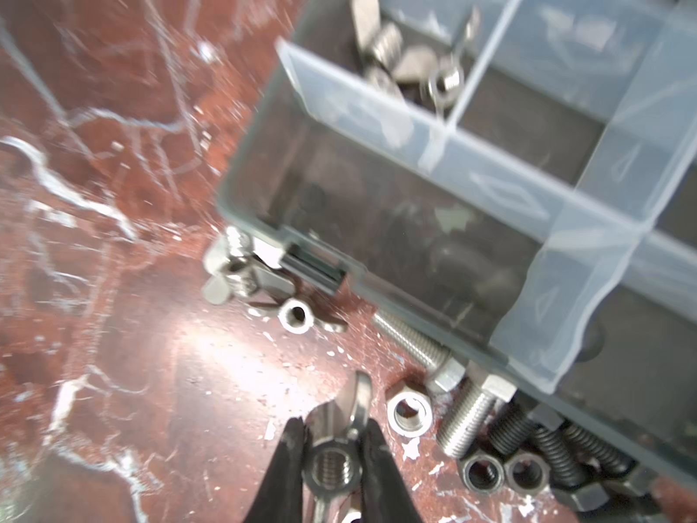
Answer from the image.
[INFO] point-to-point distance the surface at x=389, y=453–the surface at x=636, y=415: 0.170 m.
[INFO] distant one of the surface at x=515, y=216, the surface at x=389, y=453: The surface at x=515, y=216.
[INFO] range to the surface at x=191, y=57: 0.175 m.
